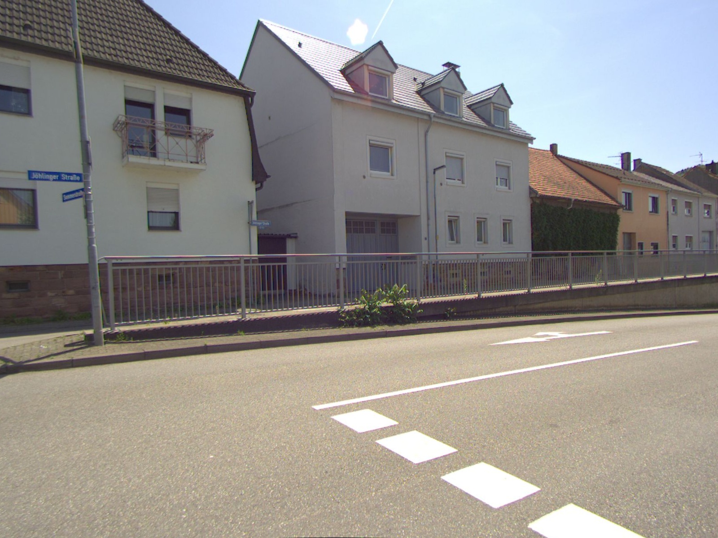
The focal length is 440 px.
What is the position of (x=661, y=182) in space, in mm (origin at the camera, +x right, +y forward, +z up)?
(26694, 40539, 7336)

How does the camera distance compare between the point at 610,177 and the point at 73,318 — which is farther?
the point at 610,177

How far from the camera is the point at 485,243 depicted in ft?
76.3

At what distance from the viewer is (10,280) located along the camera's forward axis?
36.6 ft

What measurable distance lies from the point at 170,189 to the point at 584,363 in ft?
39.3

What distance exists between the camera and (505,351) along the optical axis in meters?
8.17

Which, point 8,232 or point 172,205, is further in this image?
point 172,205

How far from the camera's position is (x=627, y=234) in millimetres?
34831

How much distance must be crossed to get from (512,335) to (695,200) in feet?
144

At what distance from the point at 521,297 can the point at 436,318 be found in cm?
439

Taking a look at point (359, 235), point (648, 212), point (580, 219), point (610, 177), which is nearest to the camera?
point (359, 235)

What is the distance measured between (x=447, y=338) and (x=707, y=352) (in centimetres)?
485

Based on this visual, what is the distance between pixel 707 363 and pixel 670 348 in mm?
1487

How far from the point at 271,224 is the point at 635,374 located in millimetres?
16205

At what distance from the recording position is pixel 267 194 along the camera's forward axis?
67.4 feet

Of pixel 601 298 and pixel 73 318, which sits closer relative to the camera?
pixel 73 318

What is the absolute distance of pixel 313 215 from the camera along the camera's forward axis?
18.1 metres

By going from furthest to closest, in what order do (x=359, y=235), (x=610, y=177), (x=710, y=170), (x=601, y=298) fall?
(x=710, y=170)
(x=610, y=177)
(x=359, y=235)
(x=601, y=298)

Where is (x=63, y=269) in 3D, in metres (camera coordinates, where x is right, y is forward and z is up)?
(-8.05, 11.65, -0.01)

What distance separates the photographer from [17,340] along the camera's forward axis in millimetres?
7961

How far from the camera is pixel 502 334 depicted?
407 inches

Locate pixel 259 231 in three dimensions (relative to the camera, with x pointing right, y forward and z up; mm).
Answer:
(-4111, 18031, 1476)

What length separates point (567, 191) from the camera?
1120 inches
